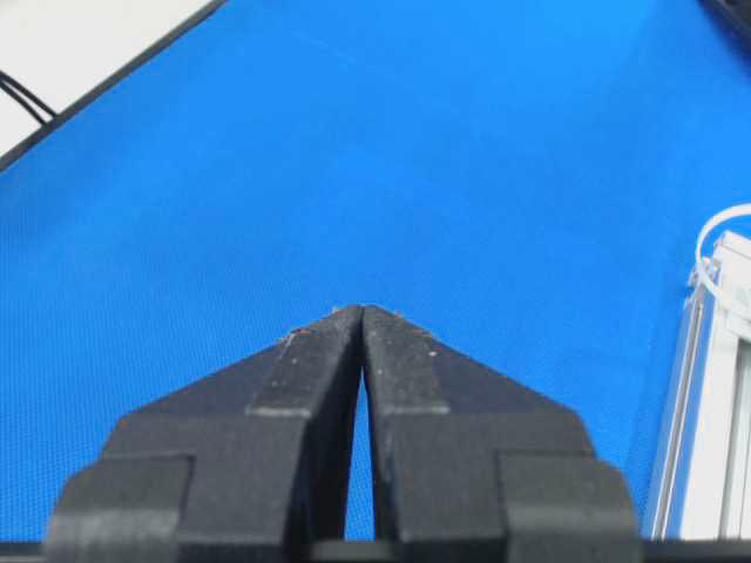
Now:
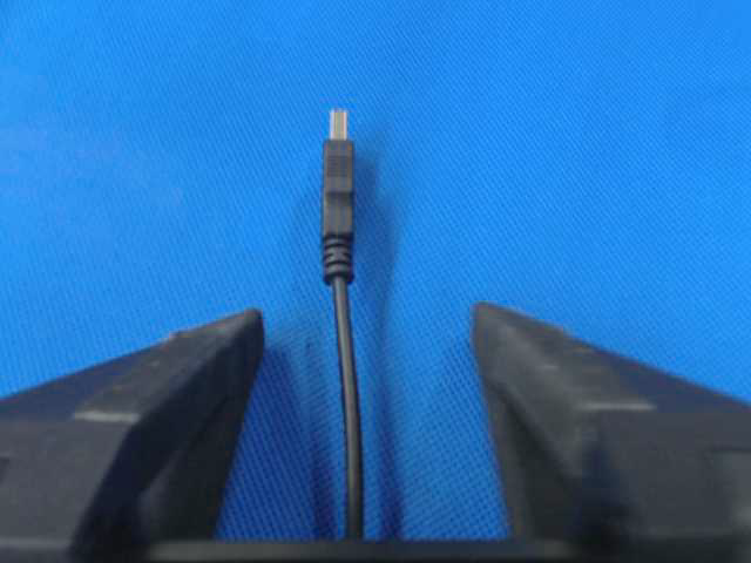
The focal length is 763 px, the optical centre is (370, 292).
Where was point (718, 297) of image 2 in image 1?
hidden
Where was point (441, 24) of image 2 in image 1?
[428, 260]
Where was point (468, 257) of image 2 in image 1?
hidden
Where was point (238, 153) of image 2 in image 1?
[265, 317]
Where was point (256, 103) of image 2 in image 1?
[285, 284]
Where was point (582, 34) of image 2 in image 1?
[523, 294]
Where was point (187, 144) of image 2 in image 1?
[230, 301]
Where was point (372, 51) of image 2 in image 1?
[375, 267]
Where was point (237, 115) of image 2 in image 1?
[270, 289]
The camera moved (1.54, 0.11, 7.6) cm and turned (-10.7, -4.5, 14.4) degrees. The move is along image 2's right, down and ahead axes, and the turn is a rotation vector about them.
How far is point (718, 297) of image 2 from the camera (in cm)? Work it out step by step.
Match in image 1: hidden, so can't triangulate
Depth ≈ 17.6 cm
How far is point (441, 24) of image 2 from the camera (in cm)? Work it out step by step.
Match in image 1: (428, 260)
Lens distortion: small
Corrected for the turn = (428, 260) rotated by (10.7, 4.5, -14.4) degrees = (462, 93)
Parallax in y = 93 − 24 = 69 px
Pixels from centre = 93 − 292 = -199 px
Depth = (focal length × move down − pixels from centre × move ahead) / parallax = (763 × 0.11 − (-199) × 7.6) / 69 = (83.93 − (-1512.4)) / 69 = 1596.33 / 69 = 23.1 cm
